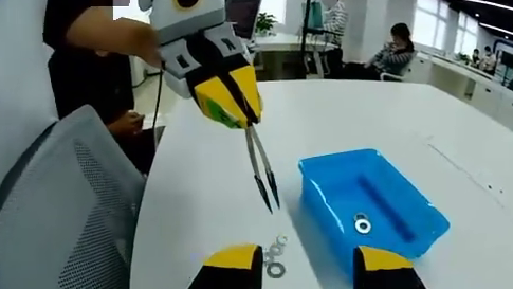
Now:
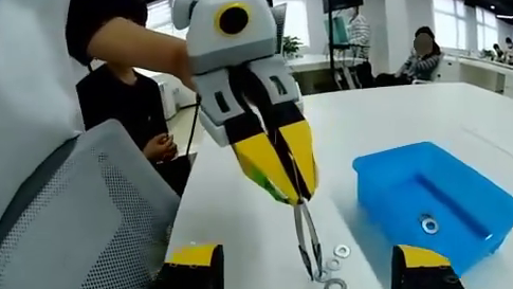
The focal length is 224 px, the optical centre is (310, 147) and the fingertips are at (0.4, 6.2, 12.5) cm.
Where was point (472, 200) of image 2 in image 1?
[405, 209]
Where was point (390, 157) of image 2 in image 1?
[336, 160]
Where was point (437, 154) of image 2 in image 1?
[379, 162]
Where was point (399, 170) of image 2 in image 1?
[343, 172]
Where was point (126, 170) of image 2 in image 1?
[99, 156]
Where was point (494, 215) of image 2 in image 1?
[422, 225]
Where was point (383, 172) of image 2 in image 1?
[328, 173]
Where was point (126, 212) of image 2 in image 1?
[99, 195]
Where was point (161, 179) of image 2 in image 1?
[129, 162]
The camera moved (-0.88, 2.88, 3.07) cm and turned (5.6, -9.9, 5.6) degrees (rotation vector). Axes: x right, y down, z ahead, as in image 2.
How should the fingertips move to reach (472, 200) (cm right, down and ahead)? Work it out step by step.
Same point in image 1: (405, 209)
Lens distortion: too large to triangulate
Estimated depth ≈ 19.8 cm
Right of the camera ≈ 18.2 cm
Down from the camera ≈ 6.0 cm
From the fingertips = (right, down, depth) − fingertips = (18.2, 6.0, 19.8) − (0.4, 6.2, 12.5) = (17.8, -0.2, 7.3) cm
Would the fingertips close on that exact spot? no
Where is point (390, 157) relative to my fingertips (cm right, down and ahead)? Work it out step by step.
Same point in image 1: (336, 160)
Lens distortion: small
With the camera's turn undone = (336, 160) rotated by (-5.6, 9.9, -5.6) degrees = (379, 178)
Parallax in y = 178 − 157 = 21 px
Pixels from centre = 178 − 147 = 31 px
Depth = (focal length × move down − pixels from centre × move ahead) / parallax = (224 × 2.88 − 31 × 3.07) / 21 = (645.12 − 95.17) / 21 = 549.95 / 21 = 26.2 cm
Right of the camera ≈ 9.9 cm
Down from the camera ≈ 1.2 cm
From the fingertips = (right, down, depth) − fingertips = (9.9, 1.2, 26.2) − (0.4, 6.2, 12.5) = (9.5, -5.0, 13.7) cm
Would the fingertips close on that exact spot? no
